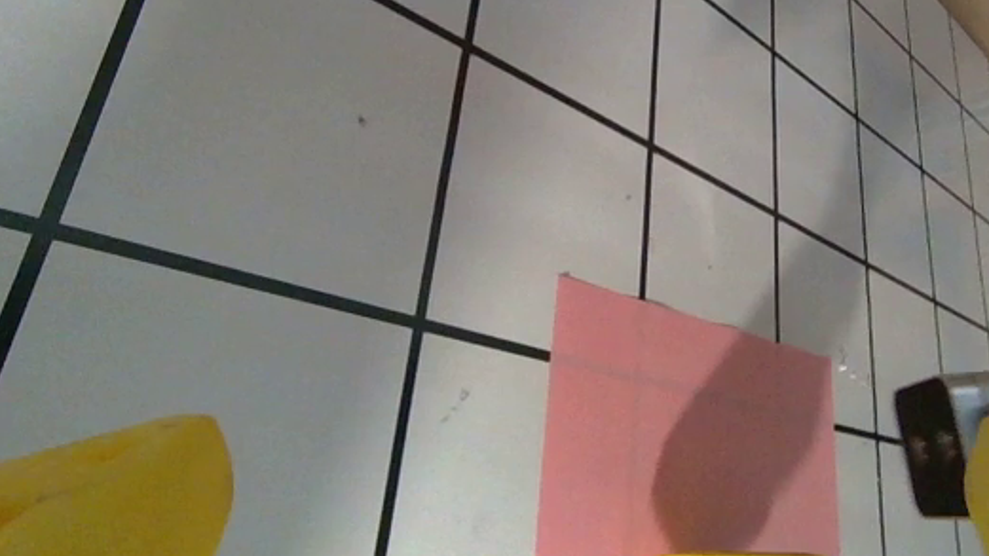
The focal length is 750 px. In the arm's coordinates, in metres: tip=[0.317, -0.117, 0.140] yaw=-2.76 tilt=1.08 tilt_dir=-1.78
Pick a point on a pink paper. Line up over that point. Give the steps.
Pink paper: pixel (688, 422)
Where the gripper would land: (203, 455)
Error right in the picture: about 0.186 m
Error up in the picture: about 0.015 m
Picture right, in the arm's axes = (cos(yaw), sin(yaw)) = (cos(-2.76), sin(-2.76)) = (-0.928, -0.372)
Picture up, in the arm's axes = (-sin(yaw), cos(yaw)) = (0.372, -0.928)
Move = error right * picture right + error up * picture up = 0.186 * (-0.928, -0.372) + 0.015 * (0.372, -0.928) = (-0.167, -0.083) m
Target = tip + move = (0.317, -0.117) + (-0.167, -0.083) = (0.150, -0.200) m
Length of the move = sqrt((-0.167)^2 + (-0.083)^2) = 0.186 m
Lined up to begin with (within 0.02 m)? 0.186 >= 0.02, so no
